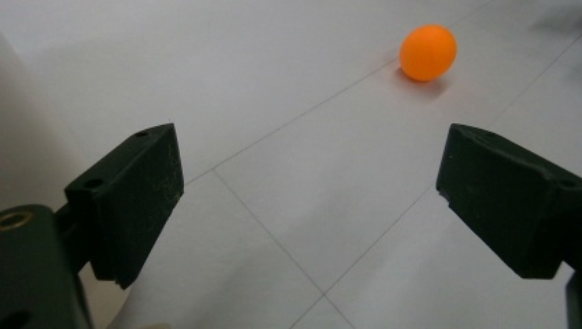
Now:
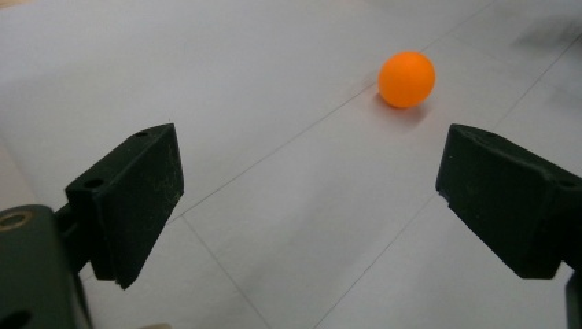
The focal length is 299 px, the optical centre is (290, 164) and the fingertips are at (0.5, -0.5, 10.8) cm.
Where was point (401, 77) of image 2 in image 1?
[423, 50]
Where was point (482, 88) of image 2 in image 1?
[500, 67]
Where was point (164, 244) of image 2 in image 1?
[196, 194]
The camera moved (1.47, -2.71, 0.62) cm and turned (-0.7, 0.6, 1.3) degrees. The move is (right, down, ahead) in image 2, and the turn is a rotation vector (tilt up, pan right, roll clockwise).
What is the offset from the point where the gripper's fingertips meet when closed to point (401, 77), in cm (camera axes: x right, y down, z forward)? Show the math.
In image 1: (423, 50)
Lens distortion: small
Corrected for the turn = (423, 50) rotated by (0.7, -0.6, -1.3) degrees = (417, 43)
Disparity in y = 43 - 77 = -34 px
Pixels from centre = 43 - 164 = -121 px
Depth = (focal length × move down - pixels from centre × move ahead) / disparity = (299 × (-2.71) - (-121) × 0.62) / (-34) = (-810.29 - (-75.02)) / (-34) = -735.27 / (-34) = 21.6 cm
Right of the camera = (x - centre x) × depth / focal length = (401 - 290) × 21.6 / 299 = 8.0 cm
Down from the camera = (y - centre y) × depth / focal length = (77 - 164) × 21.6 / 299 = -6.3 cm
From the fingertips = (right, down, depth) - fingertips = (8.0, -6.3, 21.6) - (0.5, -0.5, 10.8) = (7.5, -5.8, 10.8) cm
Between the fingers? no
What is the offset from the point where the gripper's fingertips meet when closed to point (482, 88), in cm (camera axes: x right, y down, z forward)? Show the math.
In image 1: (500, 67)
Lens distortion: small
Corrected for the turn = (500, 67) rotated by (0.7, -0.6, -1.3) degrees = (494, 59)
Disparity in y = 59 - 88 = -29 px
Pixels from centre = 59 - 164 = -105 px
Depth = (focal length × move down - pixels from centre × move ahead) / disparity = (299 × (-2.71) - (-105) × 0.62) / (-29) = (-810.29 - (-65.1)) / (-29) = -745.19 / (-29) = 25.7 cm
Right of the camera ≈ 16.7 cm
Down from the camera ≈ -6.6 cm
From the fingertips = (right, down, depth) - fingertips = (16.7, -6.6, 25.7) - (0.5, -0.5, 10.8) = (16.2, -6.1, 14.9) cm
Between the fingers? no
